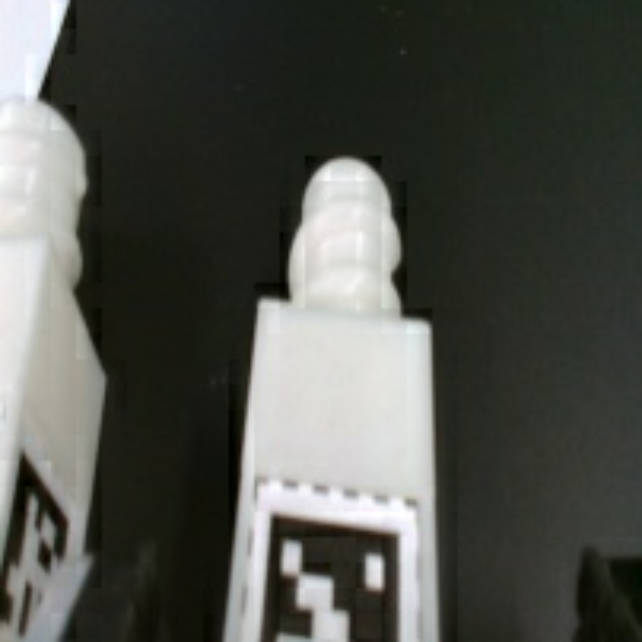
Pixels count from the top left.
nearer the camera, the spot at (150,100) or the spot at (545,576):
the spot at (545,576)
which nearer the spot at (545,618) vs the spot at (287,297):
the spot at (545,618)
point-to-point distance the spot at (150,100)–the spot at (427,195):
8 cm
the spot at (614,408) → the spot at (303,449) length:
8 cm
